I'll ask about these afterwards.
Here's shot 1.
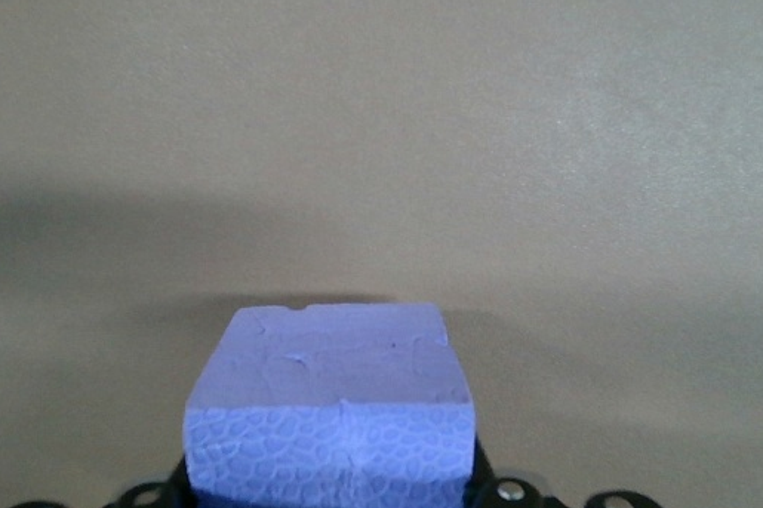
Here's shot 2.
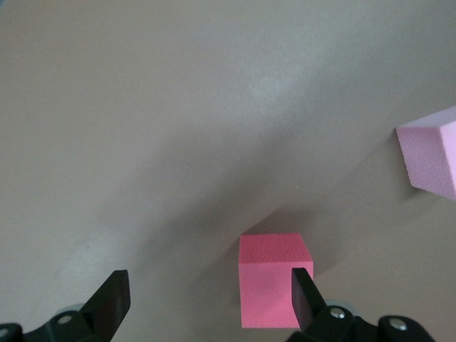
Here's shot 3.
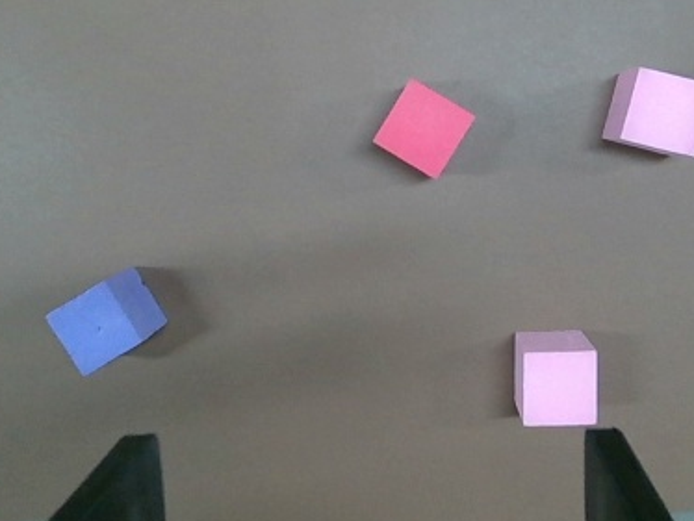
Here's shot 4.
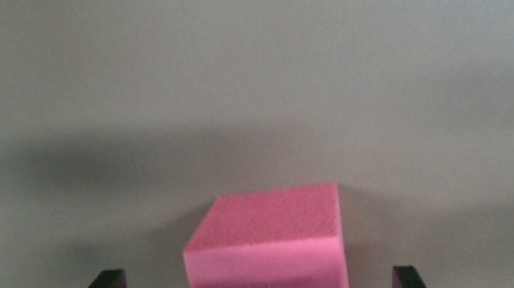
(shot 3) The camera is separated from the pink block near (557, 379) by 0.584m.
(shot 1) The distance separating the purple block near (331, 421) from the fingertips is 0.057m.
